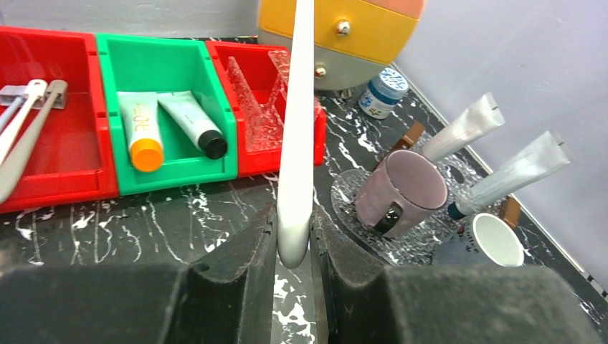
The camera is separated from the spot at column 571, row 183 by 55.7 cm.
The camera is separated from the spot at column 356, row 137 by 52.0 cm.
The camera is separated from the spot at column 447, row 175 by 43.6 cm.
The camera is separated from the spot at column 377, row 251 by 39.8 cm.
